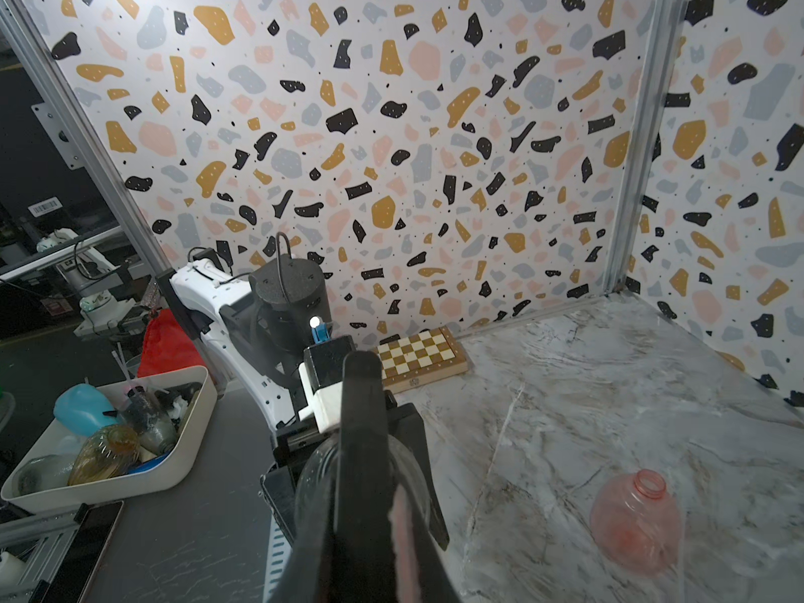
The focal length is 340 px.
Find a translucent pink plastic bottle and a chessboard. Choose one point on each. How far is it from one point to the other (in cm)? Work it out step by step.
Translucent pink plastic bottle: at (636, 516), depth: about 38.7 cm
Chessboard: at (421, 359), depth: about 74.3 cm
Gap in the image plane: about 21.4 cm
Depth gap = 74.3 - 38.7 = 35.6 cm
Straight-line distance = sqrt(gap in the image plane^2 + depth gap^2) = sqrt(21.4^2 + 35.6^2) = 41.5 cm
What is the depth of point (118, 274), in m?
0.780
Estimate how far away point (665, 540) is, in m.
0.389
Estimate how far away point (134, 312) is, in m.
1.241
